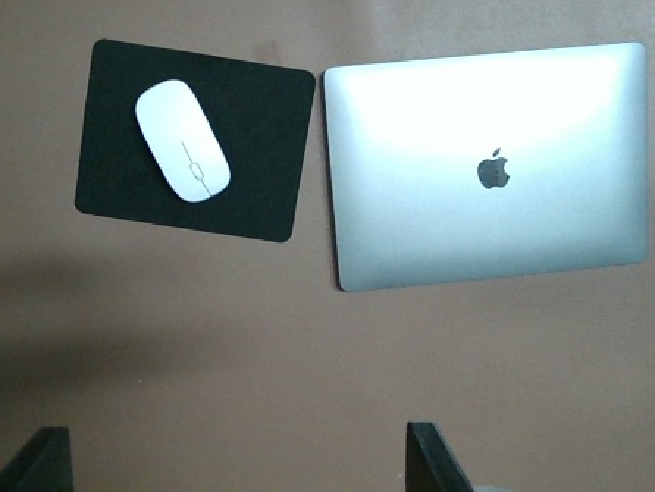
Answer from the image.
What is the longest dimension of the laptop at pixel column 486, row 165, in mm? 302mm.
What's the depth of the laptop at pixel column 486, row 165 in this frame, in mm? 533mm.
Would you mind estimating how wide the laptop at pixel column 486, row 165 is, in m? 0.209m.
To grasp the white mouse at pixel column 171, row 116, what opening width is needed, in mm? 57mm.
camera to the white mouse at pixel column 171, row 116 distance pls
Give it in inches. 19.8in.
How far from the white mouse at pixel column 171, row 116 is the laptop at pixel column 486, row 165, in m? 0.295m.
